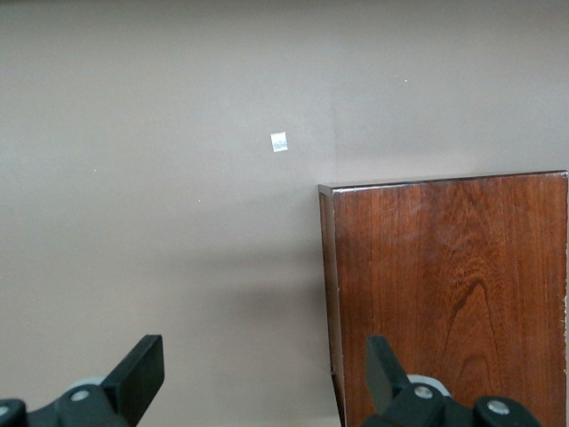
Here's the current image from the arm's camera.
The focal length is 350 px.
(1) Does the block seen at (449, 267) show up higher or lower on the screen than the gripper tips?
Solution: higher
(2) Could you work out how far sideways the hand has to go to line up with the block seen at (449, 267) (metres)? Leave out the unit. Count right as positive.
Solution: 0.189
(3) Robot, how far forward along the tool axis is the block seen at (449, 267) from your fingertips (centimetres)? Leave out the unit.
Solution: 21.6
